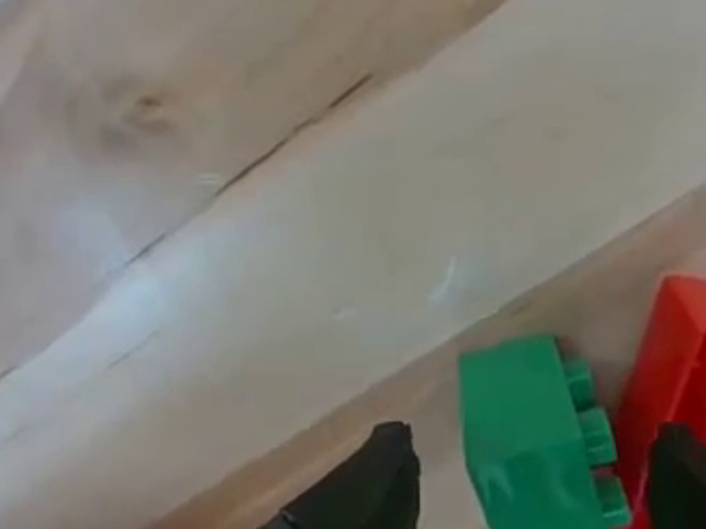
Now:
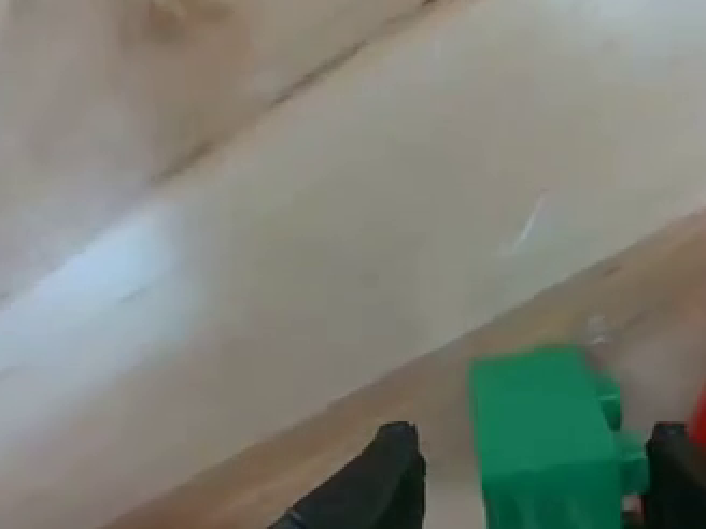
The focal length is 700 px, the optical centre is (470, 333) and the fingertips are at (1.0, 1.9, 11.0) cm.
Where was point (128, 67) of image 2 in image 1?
[91, 176]
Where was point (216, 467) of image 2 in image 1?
[210, 488]
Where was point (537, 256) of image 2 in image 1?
[462, 297]
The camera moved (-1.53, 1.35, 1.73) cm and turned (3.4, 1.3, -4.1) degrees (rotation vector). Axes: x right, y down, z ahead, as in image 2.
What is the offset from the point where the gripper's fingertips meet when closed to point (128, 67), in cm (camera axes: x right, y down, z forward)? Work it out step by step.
Same point in image 1: (91, 176)
Lens distortion: small
With the camera's turn undone = (91, 176) rotated by (-3.4, -1.3, 4.1) degrees = (86, 190)
Disparity in y = 190 - 67 = 123 px
Pixels from centre = 190 - 333 = -143 px
Depth = (focal length · move down - pixels from centre · move ahead) / disparity = (700 · 1.35 - (-143) · 1.73) / 123 = (945 - (-247.39)) / 123 = 1192.39 / 123 = 9.7 cm
Right of the camera = (x - centre x) · depth / focal length = (128 - 470) · 9.7 / 700 = -4.7 cm
Down from the camera = (y - centre y) · depth / focal length = (67 - 333) · 9.7 / 700 = -3.7 cm
Offset = (right, down, depth) - fingertips = (-4.7, -3.7, 9.7) - (1.0, 1.9, 11.0) = (-5.7, -5.6, -1.3) cm
Would closing now pinch that exact spot? no
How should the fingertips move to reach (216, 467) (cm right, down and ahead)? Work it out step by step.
Same point in image 1: (210, 488)
Lens distortion: small
With the camera's turn undone = (210, 488) rotated by (-3.4, -1.3, 4.1) degrees = (176, 514)
Disparity in y = 514 - 467 = 47 px
Pixels from centre = 514 - 333 = 181 px
Depth = (focal length · move down - pixels from centre · move ahead) / disparity = (700 · 1.35 - 181 · 1.73) / 47 = (945 - 313.13) / 47 = 631.87 / 47 = 13.4 cm
Right of the camera = (x - centre x) · depth / focal length = (216 - 470) · 13.4 / 700 = -4.9 cm
Down from the camera = (y - centre y) · depth / focal length = (467 - 333) · 13.4 / 700 = 2.6 cm
Offset = (right, down, depth) - fingertips = (-4.9, 2.6, 13.4) - (1.0, 1.9, 11.0) = (-5.9, 0.7, 2.4) cm
Would closing now pinch that exact spot? no
